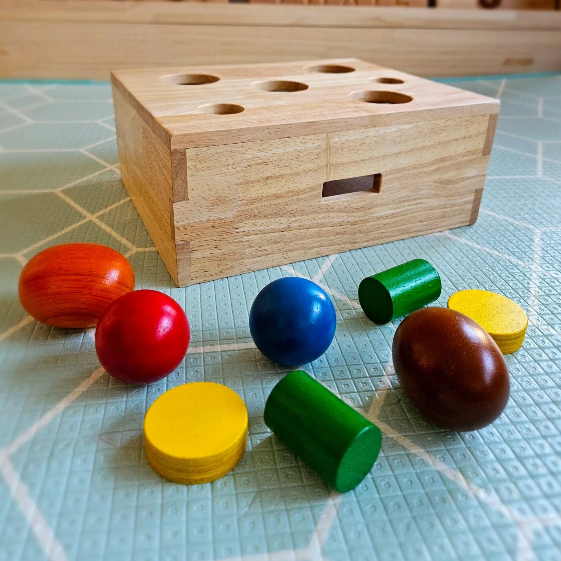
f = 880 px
The front-to-back separation from the brown wooden egg at [450, 369] back to the natural rubberwood box at [294, 160] is 10 cm.
The 3D distance between the wooden box lid at [285, 100] and the natural rubberwood box at [294, 160] comes to 4 cm.
The distance between the lens and point [232, 363] is 42 cm.
Out of the orange wooden egg at [74, 284] and the wooden box lid, closest to the camera is the orange wooden egg.
Checking the small green cylinder at [323, 430] against point [240, 223], the farther from the camera turns out to be point [240, 223].
Along the camera's viewing axis, point [35, 281] is 41 cm out.
In camera coordinates, point [556, 266] has a depth of 50 cm.
